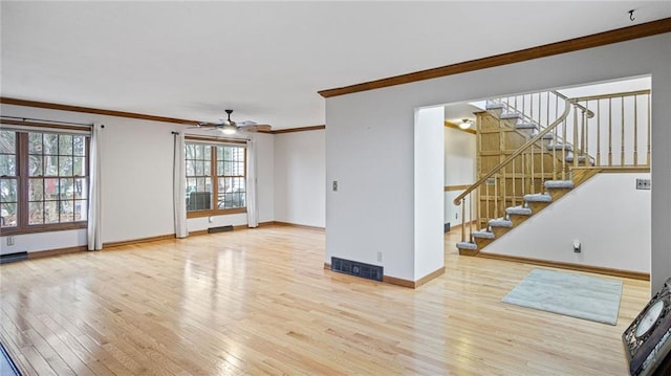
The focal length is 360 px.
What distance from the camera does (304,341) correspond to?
9.41 feet

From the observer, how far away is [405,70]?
395 cm

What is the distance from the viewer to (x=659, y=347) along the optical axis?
219 cm

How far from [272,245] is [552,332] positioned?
15.8ft

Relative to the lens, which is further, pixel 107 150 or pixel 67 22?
pixel 107 150

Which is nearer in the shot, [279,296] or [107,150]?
[279,296]

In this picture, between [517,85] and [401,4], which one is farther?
[517,85]

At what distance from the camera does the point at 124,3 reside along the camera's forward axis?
2.44m

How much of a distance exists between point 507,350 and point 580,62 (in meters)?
2.49

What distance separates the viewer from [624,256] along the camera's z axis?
4613 millimetres

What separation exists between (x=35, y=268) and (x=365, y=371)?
523 centimetres

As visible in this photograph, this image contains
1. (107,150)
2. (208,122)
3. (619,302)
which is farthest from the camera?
(208,122)

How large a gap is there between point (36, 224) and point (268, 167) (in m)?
4.96

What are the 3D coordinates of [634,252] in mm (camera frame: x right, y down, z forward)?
(3793, 824, 4547)

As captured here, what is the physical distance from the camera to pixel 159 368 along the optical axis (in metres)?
2.50

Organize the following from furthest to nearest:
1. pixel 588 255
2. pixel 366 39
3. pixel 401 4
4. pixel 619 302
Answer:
pixel 588 255, pixel 619 302, pixel 366 39, pixel 401 4

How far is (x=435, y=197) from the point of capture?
4645mm

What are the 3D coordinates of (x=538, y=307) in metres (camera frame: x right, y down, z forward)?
(2.01, 1.18, 3.56)

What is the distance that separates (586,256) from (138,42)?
5.84m

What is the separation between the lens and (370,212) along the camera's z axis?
179 inches

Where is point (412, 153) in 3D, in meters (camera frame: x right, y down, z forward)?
(0.90, -0.40, 4.17)

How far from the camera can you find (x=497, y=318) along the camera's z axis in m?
3.30

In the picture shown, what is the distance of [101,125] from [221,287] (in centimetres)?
416
